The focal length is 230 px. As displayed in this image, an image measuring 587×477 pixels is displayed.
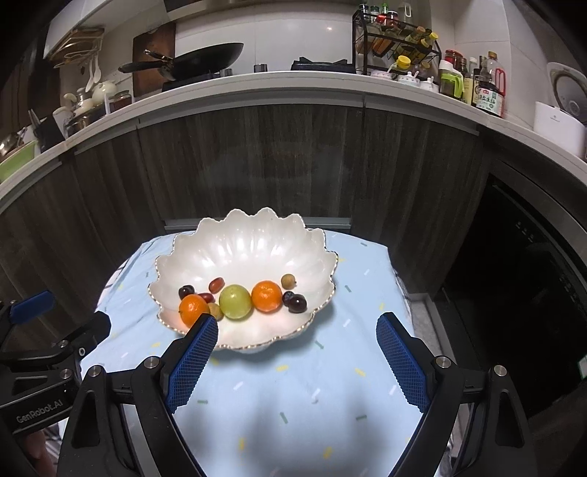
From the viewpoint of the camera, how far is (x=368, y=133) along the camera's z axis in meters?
0.467

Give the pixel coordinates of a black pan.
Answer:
(194, 61)

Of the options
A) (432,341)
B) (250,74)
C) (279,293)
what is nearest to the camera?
(279,293)

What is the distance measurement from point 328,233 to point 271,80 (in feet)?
1.189

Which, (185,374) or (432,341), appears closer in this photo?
(185,374)

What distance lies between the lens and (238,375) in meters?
0.255

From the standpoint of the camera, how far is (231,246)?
0.421m

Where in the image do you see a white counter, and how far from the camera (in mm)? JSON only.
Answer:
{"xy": [257, 88], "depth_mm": 391}

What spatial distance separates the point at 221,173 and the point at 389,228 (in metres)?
0.506

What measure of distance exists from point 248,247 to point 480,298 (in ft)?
2.218

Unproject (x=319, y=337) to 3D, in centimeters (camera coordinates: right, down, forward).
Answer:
(3.2, 11.7, 29.8)

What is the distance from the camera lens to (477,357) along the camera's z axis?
18.93 inches

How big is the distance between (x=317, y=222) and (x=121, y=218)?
2.264 ft

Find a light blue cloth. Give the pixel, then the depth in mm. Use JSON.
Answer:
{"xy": [294, 385], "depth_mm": 246}

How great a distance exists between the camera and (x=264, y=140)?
0.491 m

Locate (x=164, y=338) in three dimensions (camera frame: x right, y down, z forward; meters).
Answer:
(-0.201, 0.130, 0.286)

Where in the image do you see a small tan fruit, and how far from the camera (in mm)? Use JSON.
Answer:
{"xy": [289, 281], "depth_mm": 353}

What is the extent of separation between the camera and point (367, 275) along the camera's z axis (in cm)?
38.2

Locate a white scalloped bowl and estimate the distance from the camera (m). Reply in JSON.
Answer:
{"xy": [253, 242], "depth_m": 0.426}

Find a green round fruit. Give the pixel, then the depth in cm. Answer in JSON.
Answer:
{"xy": [235, 302], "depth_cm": 29.8}

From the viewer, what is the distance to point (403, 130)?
451 millimetres

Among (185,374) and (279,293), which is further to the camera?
(279,293)

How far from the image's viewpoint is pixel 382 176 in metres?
0.538
